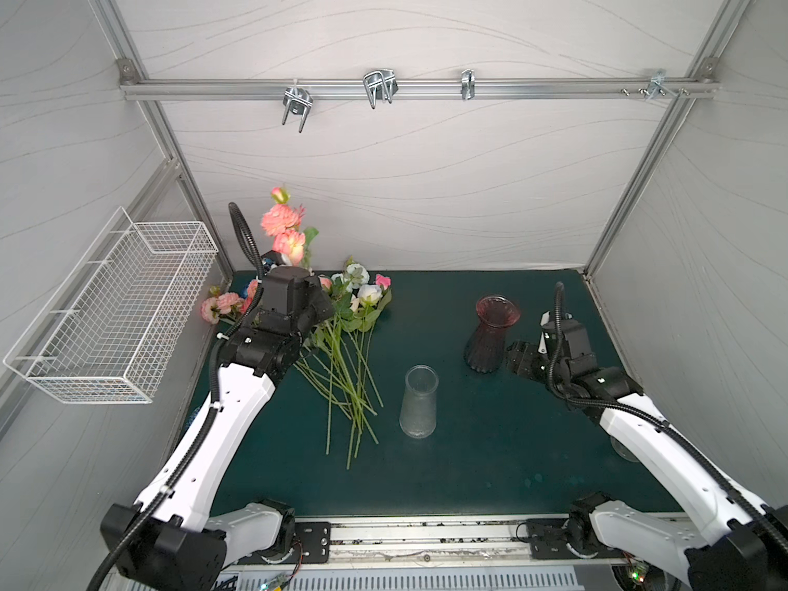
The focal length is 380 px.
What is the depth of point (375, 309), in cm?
111.9
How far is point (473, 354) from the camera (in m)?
0.973
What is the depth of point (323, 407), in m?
0.921
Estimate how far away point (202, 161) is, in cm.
98.3
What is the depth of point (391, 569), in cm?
72.6
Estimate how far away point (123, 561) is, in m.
0.401
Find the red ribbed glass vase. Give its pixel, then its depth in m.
(486, 356), 0.950 m
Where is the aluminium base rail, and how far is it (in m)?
(392, 540), 0.764 m
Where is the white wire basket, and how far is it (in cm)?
(107, 331), 69.5 cm
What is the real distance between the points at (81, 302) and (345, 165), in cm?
63.6
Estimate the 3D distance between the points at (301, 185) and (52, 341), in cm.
67.0
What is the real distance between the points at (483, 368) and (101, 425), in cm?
83.1
